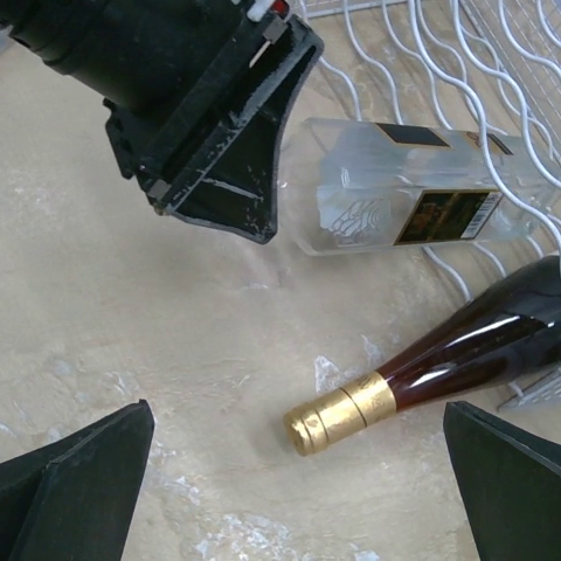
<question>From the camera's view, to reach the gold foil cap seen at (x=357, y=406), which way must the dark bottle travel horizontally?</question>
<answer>left</answer>
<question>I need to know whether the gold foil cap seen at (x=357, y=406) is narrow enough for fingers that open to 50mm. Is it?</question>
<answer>Yes</answer>
